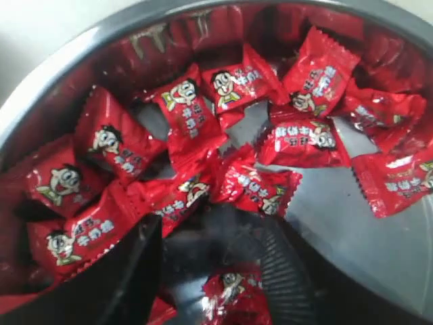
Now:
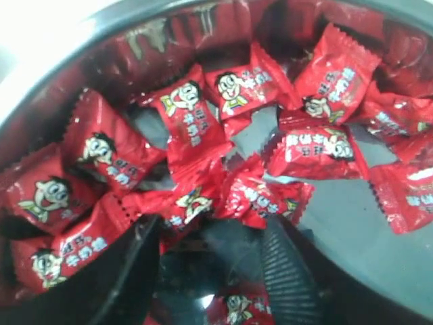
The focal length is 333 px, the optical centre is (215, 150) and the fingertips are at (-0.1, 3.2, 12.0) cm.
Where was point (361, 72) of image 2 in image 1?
[341, 70]
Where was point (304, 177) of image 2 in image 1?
[292, 166]
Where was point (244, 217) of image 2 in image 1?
[237, 201]
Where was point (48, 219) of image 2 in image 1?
[61, 203]
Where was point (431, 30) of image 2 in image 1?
[406, 32]
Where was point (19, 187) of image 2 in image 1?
[37, 174]
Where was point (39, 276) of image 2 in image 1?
[53, 254]
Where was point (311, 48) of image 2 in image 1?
[297, 48]
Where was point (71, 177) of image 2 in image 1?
[82, 166]
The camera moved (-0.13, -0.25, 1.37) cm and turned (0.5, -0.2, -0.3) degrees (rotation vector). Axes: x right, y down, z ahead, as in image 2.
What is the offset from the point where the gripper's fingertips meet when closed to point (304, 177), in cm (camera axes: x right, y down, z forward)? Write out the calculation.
Same point in image 1: (292, 166)
Lens distortion: small
With the camera's turn undone = (292, 166) rotated by (-0.5, 0.2, 0.3) degrees = (293, 169)
Parallax in x = 293 - 304 = -11 px
Pixels from centre = 293 - 215 = 78 px
Depth = (focal length * move right - pixels from centre * move ahead) / parallax = (333 * (-0.13) - 78 * 1.37) / (-11) = (-43.29 - 106.86) / (-11) = -150.15 / (-11) = 13.7 cm
Right of the camera = (x - centre x) * depth / focal length = (304 - 215) * 13.7 / 333 = 3.7 cm
Down from the camera = (y - centre y) * depth / focal length = (177 - 150) * 13.7 / 333 = 1.1 cm
From the fingertips = (right, down, depth) - fingertips = (3.7, 1.1, 13.7) - (-0.1, 3.2, 12.0) = (3.8, -2.1, 1.7) cm
Between the fingers? no
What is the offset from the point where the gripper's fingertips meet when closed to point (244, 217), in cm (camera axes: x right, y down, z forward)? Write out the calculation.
Same point in image 1: (237, 201)
Lens distortion: small
With the camera's turn undone = (237, 201) rotated by (-0.5, 0.2, 0.3) degrees = (238, 204)
Parallax in y = 204 - 217 = -13 px
Pixels from centre = 204 - 150 = 54 px
Depth = (focal length * move down - pixels from centre * move ahead) / parallax = (333 * (-0.25) - 54 * 1.37) / (-13) = (-83.25 - 73.98) / (-13) = -157.23 / (-13) = 12.1 cm
Right of the camera = (x - centre x) * depth / focal length = (244 - 215) * 12.1 / 333 = 1.1 cm
Down from the camera = (y - centre y) * depth / focal length = (217 - 150) * 12.1 / 333 = 2.4 cm
From the fingertips = (right, down, depth) - fingertips = (1.1, 2.4, 12.1) - (-0.1, 3.2, 12.0) = (1.2, -0.8, 0.1) cm
Between the fingers? yes
